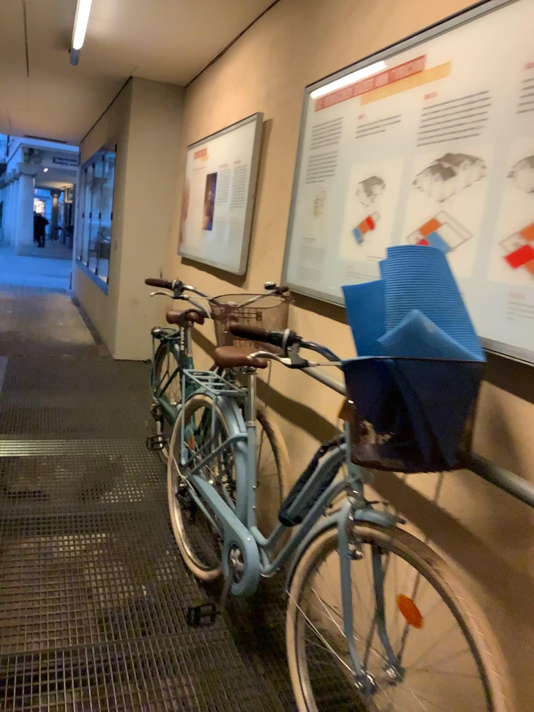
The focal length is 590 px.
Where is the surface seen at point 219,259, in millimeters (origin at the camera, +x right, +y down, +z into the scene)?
(-305, -590, 3891)

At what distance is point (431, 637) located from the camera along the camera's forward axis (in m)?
1.62

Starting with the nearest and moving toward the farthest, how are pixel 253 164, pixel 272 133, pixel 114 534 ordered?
1. pixel 114 534
2. pixel 272 133
3. pixel 253 164

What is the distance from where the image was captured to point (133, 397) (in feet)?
15.1

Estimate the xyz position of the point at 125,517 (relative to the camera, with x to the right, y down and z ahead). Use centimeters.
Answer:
(-67, 80, 279)

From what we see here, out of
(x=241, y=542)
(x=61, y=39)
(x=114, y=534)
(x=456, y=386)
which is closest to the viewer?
(x=456, y=386)

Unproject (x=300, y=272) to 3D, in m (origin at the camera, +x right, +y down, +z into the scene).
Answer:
(0.15, -0.34, 2.66)

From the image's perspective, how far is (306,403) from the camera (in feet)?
8.03

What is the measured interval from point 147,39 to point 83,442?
276 cm

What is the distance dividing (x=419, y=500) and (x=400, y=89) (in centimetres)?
130

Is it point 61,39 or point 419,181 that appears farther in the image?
point 61,39

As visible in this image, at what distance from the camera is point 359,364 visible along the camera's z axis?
129 centimetres

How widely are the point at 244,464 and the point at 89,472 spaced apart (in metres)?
1.43

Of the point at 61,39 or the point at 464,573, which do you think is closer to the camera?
the point at 464,573

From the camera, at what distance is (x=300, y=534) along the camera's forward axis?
1.64m

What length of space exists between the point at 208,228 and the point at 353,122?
214 cm

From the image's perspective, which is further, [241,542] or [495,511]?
[241,542]

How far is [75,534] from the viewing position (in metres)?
2.60

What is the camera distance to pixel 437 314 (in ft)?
4.45

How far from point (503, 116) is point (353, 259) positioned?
804 mm

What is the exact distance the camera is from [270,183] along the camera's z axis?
124 inches

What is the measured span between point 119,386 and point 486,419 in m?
3.84

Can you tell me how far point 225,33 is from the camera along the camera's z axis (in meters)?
3.89
